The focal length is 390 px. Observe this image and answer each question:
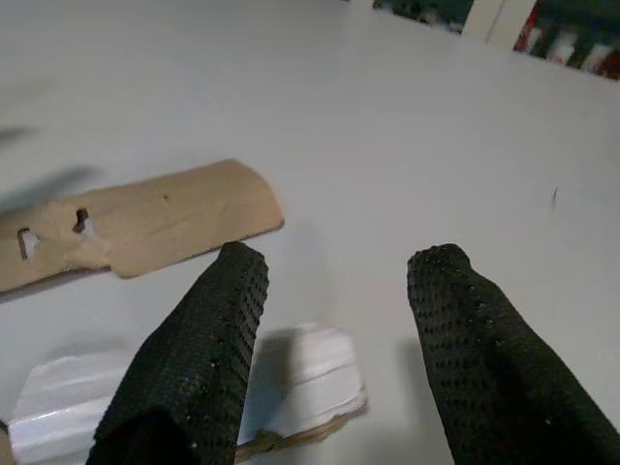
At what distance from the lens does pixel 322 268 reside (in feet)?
0.563

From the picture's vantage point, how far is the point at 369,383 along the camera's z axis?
133mm

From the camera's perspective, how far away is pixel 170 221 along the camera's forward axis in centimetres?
17.1

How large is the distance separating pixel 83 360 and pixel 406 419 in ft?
0.337

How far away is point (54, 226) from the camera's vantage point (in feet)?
0.527

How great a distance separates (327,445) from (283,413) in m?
0.017

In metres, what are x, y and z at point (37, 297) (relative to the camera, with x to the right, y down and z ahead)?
(-0.097, 0.025, 0.140)

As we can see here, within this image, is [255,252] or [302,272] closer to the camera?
[255,252]

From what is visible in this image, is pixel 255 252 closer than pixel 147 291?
Yes

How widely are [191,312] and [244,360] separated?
0.021 meters

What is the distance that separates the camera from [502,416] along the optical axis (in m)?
0.061

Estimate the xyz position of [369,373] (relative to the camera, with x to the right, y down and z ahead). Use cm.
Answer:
(2.1, 5.0, 13.6)

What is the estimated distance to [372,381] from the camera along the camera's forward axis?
0.438ft

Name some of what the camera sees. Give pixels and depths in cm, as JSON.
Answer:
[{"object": "white crumpled wrapper", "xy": [306, 385], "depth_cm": 11.9}]

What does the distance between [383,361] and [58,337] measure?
111 millimetres

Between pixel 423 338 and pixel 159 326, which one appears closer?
pixel 159 326

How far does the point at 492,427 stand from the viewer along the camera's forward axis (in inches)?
2.48

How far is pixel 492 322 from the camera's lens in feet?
0.218
